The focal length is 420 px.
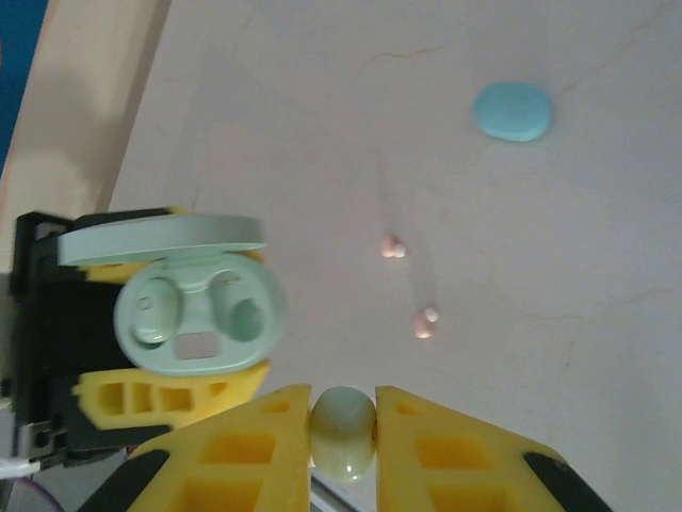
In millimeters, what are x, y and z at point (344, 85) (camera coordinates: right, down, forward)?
(6, -181, 445)

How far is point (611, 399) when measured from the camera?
29.0 cm

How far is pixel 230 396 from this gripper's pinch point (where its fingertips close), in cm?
6.4

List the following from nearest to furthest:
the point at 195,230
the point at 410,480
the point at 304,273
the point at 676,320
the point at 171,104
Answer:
the point at 410,480 → the point at 195,230 → the point at 676,320 → the point at 304,273 → the point at 171,104

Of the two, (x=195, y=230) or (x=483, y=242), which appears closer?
(x=195, y=230)

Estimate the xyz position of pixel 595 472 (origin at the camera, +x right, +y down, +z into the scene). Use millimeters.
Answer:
(179, 151, 290)

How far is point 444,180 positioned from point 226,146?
0.969 feet

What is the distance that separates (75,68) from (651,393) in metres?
0.786

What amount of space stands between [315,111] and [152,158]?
0.967 feet

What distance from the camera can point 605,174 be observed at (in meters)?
0.308

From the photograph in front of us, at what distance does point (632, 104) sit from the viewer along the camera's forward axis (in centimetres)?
30.3

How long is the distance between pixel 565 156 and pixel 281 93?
12.49 inches

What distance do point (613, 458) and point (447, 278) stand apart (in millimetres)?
171

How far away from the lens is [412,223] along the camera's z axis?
0.385 metres

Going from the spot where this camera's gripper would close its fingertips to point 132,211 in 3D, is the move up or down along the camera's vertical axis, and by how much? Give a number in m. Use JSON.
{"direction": "up", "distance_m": 0.050}

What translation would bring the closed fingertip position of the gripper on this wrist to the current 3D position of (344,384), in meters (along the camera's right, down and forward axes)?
(0.004, 0.090, 0.309)

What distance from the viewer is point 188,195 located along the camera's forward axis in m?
0.562

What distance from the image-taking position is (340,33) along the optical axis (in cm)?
45.6

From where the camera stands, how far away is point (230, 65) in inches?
21.57

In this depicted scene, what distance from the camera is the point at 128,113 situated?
691 millimetres

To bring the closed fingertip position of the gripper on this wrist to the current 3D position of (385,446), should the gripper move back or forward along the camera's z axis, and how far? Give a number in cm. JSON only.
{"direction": "back", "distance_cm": 2.7}

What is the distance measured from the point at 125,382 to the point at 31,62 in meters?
0.635

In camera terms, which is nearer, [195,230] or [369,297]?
[195,230]

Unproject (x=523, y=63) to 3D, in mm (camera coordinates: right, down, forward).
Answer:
(155, -161, 348)

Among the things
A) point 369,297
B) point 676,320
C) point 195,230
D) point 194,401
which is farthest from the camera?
point 369,297

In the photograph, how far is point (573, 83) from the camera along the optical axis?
1.070ft

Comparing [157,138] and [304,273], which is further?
[157,138]
